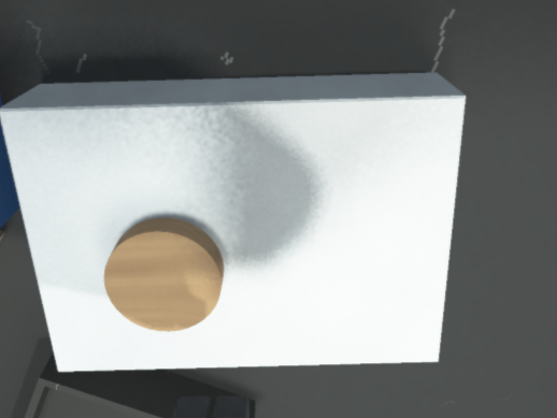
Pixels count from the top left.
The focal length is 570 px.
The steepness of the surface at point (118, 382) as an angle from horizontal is 90°.
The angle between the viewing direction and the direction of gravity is 25°.
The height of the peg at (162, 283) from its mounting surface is 7 mm.
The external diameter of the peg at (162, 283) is 27 mm.
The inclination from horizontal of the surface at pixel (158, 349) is 0°.
